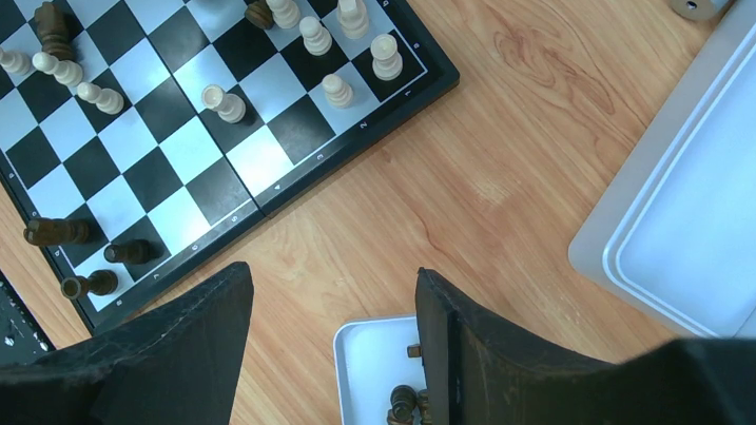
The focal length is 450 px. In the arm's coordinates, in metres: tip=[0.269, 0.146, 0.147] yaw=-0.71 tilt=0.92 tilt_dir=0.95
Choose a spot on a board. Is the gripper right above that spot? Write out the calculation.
Board: pixel (172, 178)
Where the gripper would land: (368, 259)
Error right in the picture ≈ -0.122 m
Error up in the picture ≈ 0.050 m
Picture right, in the arm's axes = (cos(yaw), sin(yaw)) = (cos(-0.71), sin(-0.71)) = (0.758, -0.652)
Picture up, in the arm's axes = (-sin(yaw), cos(yaw)) = (0.652, 0.758)
Move = error right · picture right + error up · picture up = -0.122 · (0.758, -0.652) + 0.050 · (0.652, 0.758) = (-0.060, 0.117) m
New position = tip + move = (0.269, 0.146) + (-0.060, 0.117) = (0.209, 0.263) m
Length of the move = √((-0.060)² + 0.117²) = 0.131 m
Lined up (within 0.02 m)? 0.131 ≥ 0.02, so no
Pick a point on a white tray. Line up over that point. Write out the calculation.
White tray: pixel (374, 365)
Where the gripper would land: (368, 259)
Error right in the picture ≈ 0.004 m
Error up in the picture ≈ -0.066 m
Picture right, in the arm's axes = (cos(yaw), sin(yaw)) = (cos(-0.71), sin(-0.71)) = (0.758, -0.652)
Picture up, in the arm's axes = (-sin(yaw), cos(yaw)) = (0.652, 0.758)
Move = error right · picture right + error up · picture up = 0.004 · (0.758, -0.652) + (-0.066) · (0.652, 0.758) = (-0.040, -0.053) m
New position = tip + move = (0.269, 0.146) + (-0.040, -0.053) = (0.229, 0.093) m
Length of the move = √((-0.040)² + (-0.053)²) = 0.066 m
Lined up before the move (within 0.02 m)? 0.066 ≥ 0.02, so no
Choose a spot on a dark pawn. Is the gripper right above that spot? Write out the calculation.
Dark pawn: pixel (101, 284)
Where the gripper would land: (368, 259)
Error right in the picture ≈ -0.165 m
Error up in the picture ≈ -0.015 m
Picture right, in the arm's axes = (cos(yaw), sin(yaw)) = (cos(-0.71), sin(-0.71)) = (0.758, -0.652)
Picture up, in the arm's axes = (-sin(yaw), cos(yaw)) = (0.652, 0.758)
Move = error right · picture right + error up · picture up = -0.165 · (0.758, -0.652) + (-0.015) · (0.652, 0.758) = (-0.135, 0.096) m
New position = tip + move = (0.269, 0.146) + (-0.135, 0.096) = (0.134, 0.242) m
Length of the move = √((-0.135)² + 0.096²) = 0.166 m
Lined up (within 0.02 m)? 0.166 ≥ 0.02, so no
